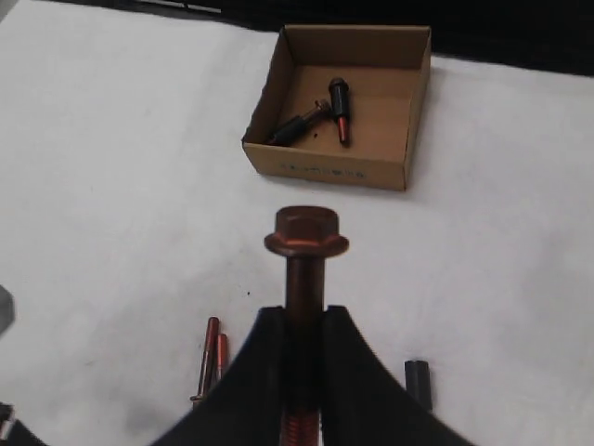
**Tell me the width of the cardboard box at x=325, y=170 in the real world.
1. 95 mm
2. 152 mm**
2

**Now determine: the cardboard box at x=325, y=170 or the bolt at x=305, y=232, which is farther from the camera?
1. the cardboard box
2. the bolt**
1

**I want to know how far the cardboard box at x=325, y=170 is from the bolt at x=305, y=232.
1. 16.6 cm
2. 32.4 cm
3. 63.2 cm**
2

